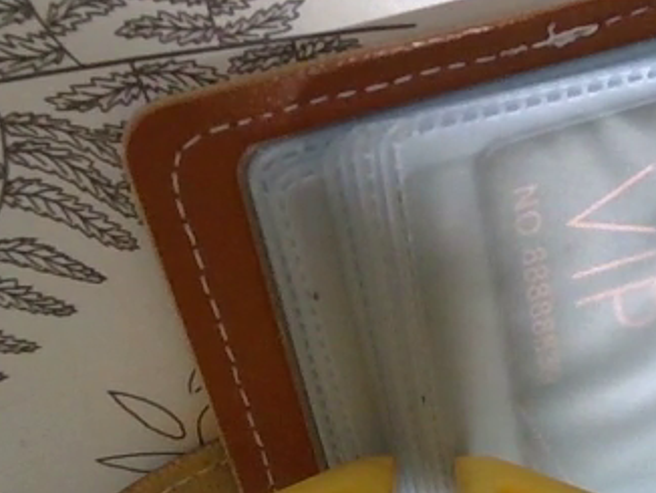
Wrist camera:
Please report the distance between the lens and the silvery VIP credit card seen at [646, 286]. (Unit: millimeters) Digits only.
86
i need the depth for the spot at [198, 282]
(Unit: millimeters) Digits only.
81
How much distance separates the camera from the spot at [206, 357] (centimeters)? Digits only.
8.5
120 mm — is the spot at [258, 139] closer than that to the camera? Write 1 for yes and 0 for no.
1
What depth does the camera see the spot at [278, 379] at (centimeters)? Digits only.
8.7
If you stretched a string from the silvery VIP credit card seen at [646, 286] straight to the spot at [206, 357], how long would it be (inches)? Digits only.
1.9
